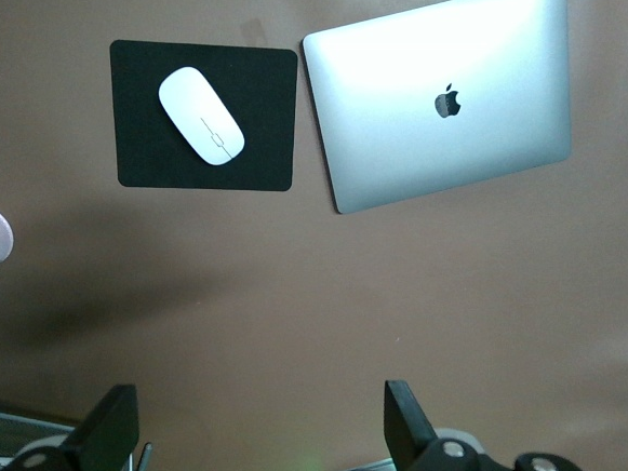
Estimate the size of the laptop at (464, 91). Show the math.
Real size ≈ 30.4 cm
Edge pixels: (319, 126), (568, 66)
Size in the image = √((568 - 319)² + (126 - 66)²) = 256 px
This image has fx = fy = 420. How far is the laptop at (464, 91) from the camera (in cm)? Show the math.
Distance = focal length · real size / size in the image = 420 · 30.4 / 256 = 49.9 cm
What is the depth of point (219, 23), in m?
0.45
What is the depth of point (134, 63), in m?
0.46
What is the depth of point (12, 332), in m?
0.54
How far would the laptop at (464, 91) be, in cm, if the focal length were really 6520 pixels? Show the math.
Distance = focal length · real size / size in the image = 6520 · 30.4 / 256 = 774.2 cm
